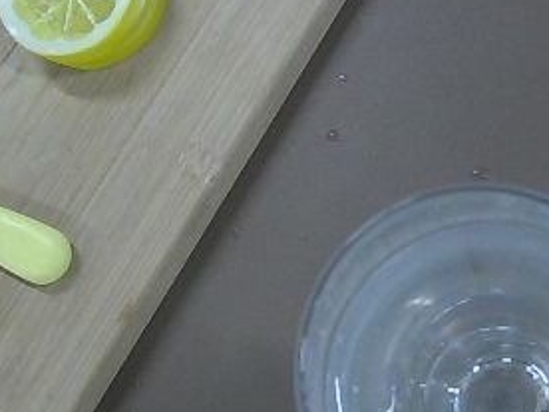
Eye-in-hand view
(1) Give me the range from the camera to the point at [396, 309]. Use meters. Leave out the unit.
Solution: 0.198
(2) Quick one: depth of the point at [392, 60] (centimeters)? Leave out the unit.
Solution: 38.0
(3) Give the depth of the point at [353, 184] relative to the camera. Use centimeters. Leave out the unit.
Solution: 37.0
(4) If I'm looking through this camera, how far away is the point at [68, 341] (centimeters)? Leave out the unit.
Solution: 36.8
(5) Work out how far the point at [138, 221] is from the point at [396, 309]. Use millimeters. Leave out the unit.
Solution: 193
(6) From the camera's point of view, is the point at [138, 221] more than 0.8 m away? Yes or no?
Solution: No
